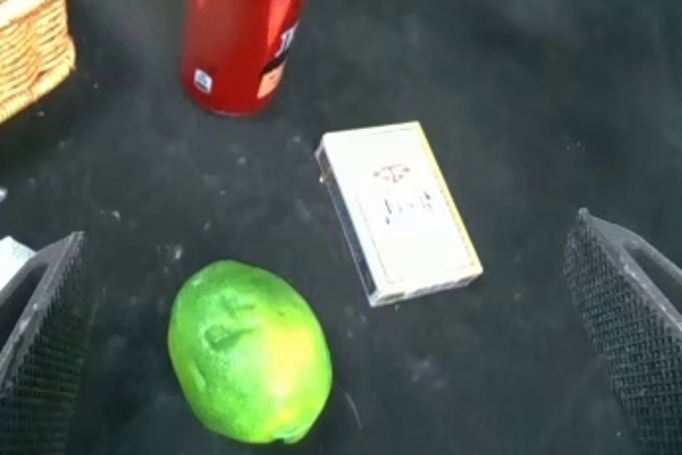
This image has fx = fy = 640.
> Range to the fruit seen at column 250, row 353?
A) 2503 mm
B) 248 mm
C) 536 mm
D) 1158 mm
B)
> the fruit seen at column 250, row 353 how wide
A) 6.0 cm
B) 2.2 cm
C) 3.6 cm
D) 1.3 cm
A)
